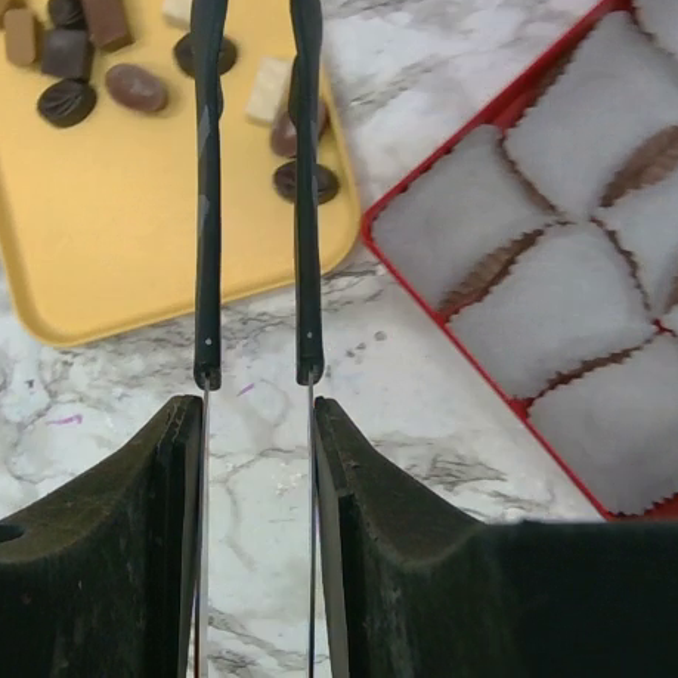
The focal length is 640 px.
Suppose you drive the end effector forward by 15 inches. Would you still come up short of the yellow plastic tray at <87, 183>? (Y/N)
N
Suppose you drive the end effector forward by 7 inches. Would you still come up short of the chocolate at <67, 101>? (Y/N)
Y
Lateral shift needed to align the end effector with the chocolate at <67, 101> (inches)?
Something like 4.7 inches to the left.
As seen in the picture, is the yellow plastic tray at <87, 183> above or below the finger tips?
In the picture, the yellow plastic tray at <87, 183> is above the finger tips.
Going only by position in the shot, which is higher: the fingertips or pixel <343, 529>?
In the shot, the fingertips appear higher than pixel <343, 529>.
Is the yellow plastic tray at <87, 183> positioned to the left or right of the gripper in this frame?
For the yellow plastic tray at <87, 183>, it's left.
